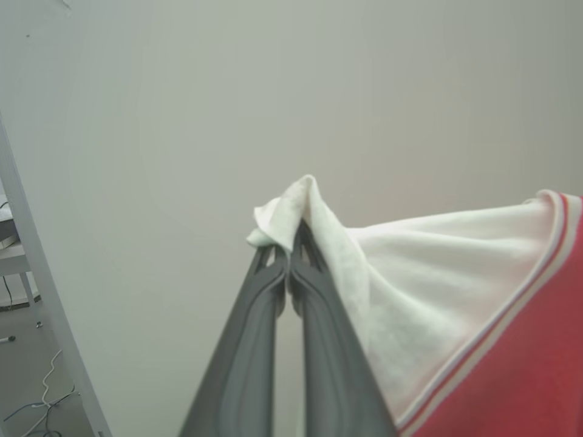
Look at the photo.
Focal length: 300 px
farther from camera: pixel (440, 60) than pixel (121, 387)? No
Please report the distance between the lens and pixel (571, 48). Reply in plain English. Its depth is about 39.9 centimetres.
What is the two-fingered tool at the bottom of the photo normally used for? Gripping and picking things up
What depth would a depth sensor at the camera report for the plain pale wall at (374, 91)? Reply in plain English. About 39.1 centimetres.
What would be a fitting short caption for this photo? A gripper pinches a piece of white and red fabric in front of a plain pale surface.
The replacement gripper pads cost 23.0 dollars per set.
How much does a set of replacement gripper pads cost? A set of replacement gripper pads costs 23.0 dollars.
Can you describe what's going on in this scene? Two dark gripper fingers reach up from the bottom of the view and hold a fold of white cloth that has a striped border and a red section on the right. Behind it is a large, plain pale surface. At the left edge, part of a room is visible, with loose cables on a grey floor.
